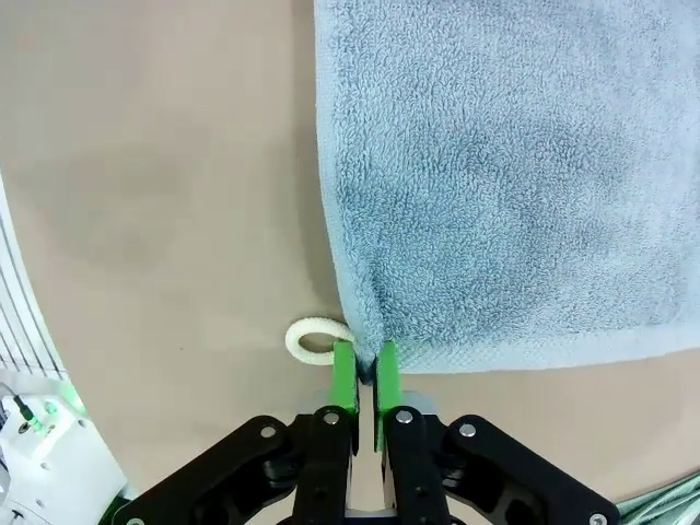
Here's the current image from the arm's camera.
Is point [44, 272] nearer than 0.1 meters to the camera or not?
no
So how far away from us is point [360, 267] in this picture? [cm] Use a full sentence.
The distance between the lens and point [360, 267] is 14.1 centimeters.
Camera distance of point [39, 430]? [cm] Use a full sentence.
Measured from the camera, point [39, 430] is 33.4 centimeters away.
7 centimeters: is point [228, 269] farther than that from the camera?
yes
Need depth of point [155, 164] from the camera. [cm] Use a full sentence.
The range from the camera to point [155, 164] is 12.9 centimeters.
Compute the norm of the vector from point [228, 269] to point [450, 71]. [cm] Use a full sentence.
The real-world distance between point [228, 269] and point [450, 71] is approximately 10.6 centimeters.
